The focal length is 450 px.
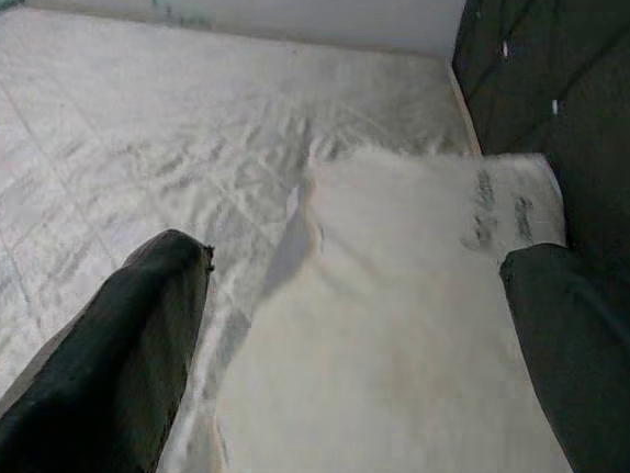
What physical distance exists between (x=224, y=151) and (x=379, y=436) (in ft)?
2.000

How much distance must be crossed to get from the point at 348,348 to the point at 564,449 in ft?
0.778

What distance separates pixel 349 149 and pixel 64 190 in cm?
46.7

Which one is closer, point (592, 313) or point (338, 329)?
point (592, 313)

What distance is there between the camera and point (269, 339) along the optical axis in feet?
1.161

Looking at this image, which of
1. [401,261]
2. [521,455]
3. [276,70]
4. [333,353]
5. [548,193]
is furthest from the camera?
[276,70]

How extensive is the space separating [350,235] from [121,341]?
0.347 meters

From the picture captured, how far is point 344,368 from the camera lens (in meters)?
0.302

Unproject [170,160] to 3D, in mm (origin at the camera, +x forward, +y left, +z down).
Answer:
(748, 240, -126)

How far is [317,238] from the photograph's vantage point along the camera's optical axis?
0.419m

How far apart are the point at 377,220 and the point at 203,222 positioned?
311 mm

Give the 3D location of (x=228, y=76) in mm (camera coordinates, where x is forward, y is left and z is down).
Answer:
(1011, 195, -362)

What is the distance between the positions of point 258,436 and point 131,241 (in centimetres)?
38.8

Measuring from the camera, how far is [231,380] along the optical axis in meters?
0.353

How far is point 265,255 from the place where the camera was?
0.601 m

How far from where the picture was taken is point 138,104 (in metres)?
0.882

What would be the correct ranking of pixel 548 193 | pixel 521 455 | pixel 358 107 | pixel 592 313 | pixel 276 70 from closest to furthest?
pixel 592 313, pixel 521 455, pixel 548 193, pixel 358 107, pixel 276 70

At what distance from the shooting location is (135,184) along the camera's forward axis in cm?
69.0

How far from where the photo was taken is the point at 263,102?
927 mm

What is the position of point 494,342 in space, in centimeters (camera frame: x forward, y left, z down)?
(29.8, -12.0, 7.1)

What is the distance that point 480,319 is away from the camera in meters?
0.311

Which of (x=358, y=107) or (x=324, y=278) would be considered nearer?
(x=324, y=278)

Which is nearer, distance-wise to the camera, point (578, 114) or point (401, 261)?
point (401, 261)
